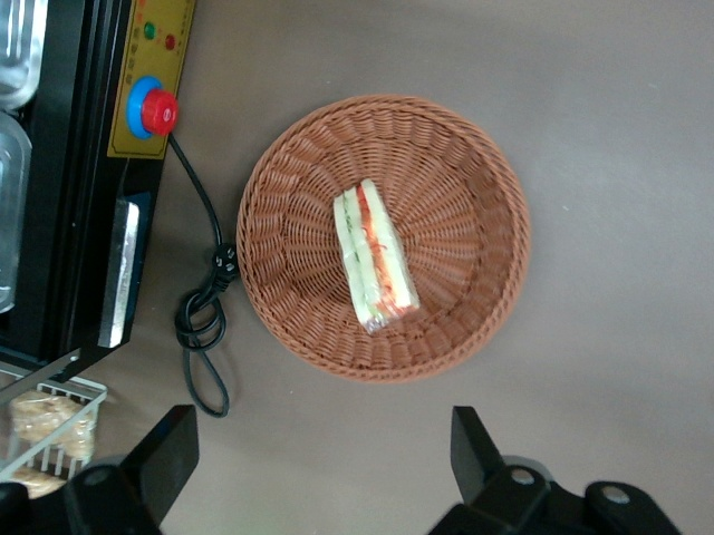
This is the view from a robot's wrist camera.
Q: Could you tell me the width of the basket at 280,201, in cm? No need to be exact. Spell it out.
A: Twenty-nine centimetres.
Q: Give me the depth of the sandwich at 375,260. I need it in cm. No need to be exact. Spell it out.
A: Thirty-nine centimetres.
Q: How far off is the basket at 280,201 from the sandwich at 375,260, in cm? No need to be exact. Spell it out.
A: Fourteen centimetres.
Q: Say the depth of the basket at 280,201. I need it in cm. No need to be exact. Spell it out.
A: Forty-six centimetres.
